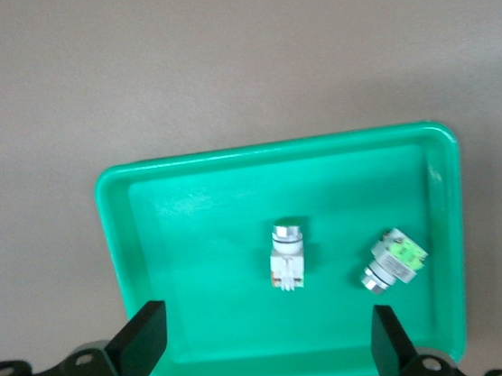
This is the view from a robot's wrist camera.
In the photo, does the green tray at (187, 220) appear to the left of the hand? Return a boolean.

True

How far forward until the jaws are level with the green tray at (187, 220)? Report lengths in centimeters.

Close to 19.3 centimeters.

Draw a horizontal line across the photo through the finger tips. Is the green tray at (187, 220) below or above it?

In the photo, the green tray at (187, 220) is above the finger tips.

